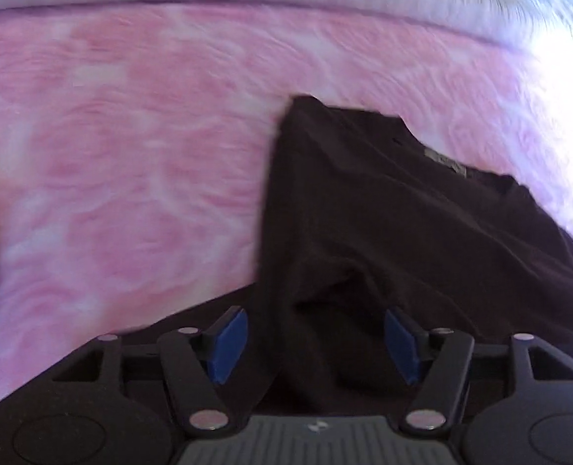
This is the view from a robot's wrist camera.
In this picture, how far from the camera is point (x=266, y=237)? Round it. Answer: Approximately 26 centimeters
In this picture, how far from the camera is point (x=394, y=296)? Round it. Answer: Approximately 23 centimeters
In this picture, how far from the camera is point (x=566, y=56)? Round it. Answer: Approximately 56 centimeters
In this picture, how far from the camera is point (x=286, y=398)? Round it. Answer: Approximately 21 centimeters
